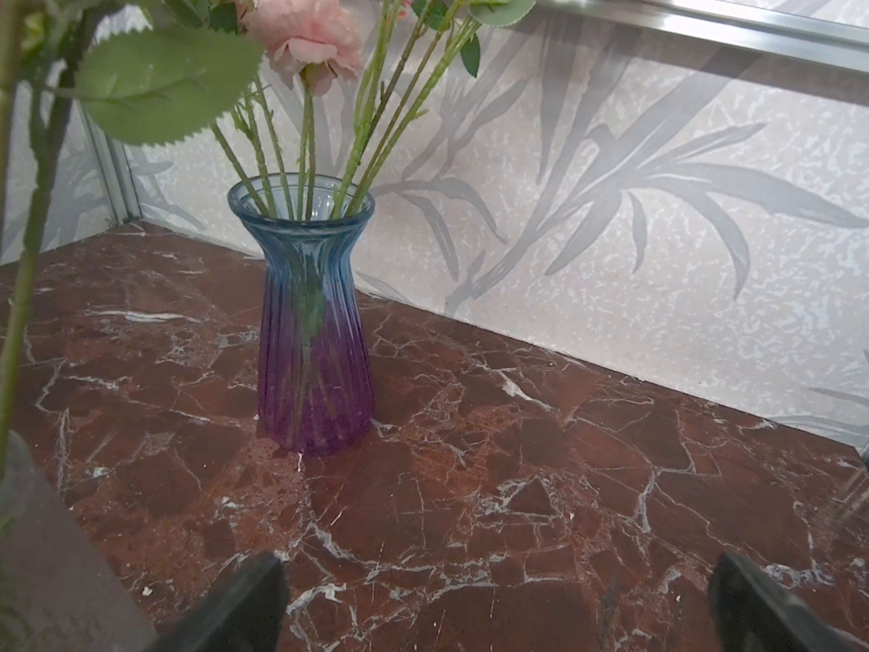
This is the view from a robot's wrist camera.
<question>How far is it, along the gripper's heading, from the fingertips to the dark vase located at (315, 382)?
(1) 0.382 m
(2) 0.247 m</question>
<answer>(2) 0.247 m</answer>
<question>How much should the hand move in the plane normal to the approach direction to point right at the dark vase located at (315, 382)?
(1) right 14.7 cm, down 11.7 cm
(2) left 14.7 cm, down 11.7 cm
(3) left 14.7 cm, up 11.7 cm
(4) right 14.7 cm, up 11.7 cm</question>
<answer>(2) left 14.7 cm, down 11.7 cm</answer>
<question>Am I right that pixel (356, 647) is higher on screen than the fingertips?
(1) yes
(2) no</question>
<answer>(2) no</answer>
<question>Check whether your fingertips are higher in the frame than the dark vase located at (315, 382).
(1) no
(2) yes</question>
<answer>(1) no</answer>
